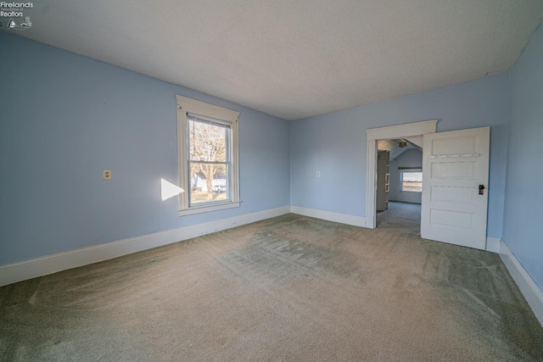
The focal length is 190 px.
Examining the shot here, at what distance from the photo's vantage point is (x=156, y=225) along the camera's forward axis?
3.04 metres

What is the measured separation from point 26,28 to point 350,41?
3.39 metres

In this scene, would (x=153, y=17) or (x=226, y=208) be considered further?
(x=226, y=208)

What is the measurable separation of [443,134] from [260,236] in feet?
11.8

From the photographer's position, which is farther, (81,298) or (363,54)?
(363,54)

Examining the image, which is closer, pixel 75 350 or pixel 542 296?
pixel 75 350

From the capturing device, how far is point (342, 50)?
224cm

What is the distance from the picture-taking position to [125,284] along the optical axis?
204 centimetres

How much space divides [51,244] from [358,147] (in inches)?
203

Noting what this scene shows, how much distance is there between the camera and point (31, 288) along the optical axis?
6.39 ft

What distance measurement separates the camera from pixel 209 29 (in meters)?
1.91

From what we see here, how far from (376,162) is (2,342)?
5.17 metres

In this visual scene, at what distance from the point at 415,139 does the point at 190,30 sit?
4.12 meters

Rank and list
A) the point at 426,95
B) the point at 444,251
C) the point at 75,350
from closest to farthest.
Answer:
the point at 75,350 → the point at 444,251 → the point at 426,95

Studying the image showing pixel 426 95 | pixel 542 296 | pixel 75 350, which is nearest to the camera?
pixel 75 350

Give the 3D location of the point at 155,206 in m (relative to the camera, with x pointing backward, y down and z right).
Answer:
(-3.03, 0.41, -1.85)

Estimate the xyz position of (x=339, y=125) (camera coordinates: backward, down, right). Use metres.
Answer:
(-4.46, -1.32, 1.61)

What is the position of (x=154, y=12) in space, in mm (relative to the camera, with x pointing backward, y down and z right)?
(-1713, -1530, -1057)

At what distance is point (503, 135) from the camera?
2.76m

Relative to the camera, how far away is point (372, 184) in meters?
3.99

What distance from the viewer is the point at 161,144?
306 cm

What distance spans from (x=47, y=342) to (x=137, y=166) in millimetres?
2069

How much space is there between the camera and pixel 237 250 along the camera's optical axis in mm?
2922
